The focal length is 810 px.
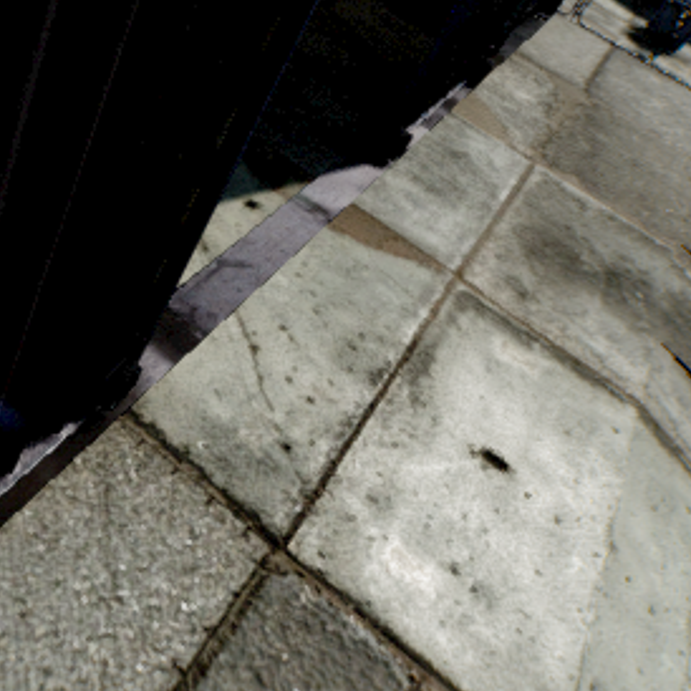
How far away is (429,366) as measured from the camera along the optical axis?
8.14 metres

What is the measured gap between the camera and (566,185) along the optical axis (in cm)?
1275

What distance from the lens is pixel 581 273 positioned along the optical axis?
10975mm

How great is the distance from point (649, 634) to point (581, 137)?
9.26 metres

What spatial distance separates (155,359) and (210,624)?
2.11 meters

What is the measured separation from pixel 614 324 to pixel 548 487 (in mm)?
3355

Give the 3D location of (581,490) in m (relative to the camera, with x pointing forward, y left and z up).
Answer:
(7.99, -1.98, -1.26)

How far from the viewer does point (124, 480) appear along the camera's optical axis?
18.1 ft

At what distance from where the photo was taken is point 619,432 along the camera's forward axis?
29.2ft

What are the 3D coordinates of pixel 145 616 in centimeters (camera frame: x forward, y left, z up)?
(498, 127, -167)

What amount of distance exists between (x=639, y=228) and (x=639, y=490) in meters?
5.50

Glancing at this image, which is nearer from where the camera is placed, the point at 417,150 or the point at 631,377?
the point at 631,377

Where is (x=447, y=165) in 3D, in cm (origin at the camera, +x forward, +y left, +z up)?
(1141, -127, 249)

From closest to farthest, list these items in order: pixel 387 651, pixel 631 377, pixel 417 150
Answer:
pixel 387 651 < pixel 631 377 < pixel 417 150

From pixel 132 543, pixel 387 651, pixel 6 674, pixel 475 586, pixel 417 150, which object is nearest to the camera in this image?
pixel 6 674

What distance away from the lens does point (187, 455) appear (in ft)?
19.5

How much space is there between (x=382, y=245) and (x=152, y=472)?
442 centimetres

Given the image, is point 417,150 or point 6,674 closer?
point 6,674

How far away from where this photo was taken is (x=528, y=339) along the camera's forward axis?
367 inches

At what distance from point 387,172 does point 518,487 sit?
4.56 metres

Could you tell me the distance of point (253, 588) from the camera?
552 cm

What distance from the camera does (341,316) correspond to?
7995 millimetres
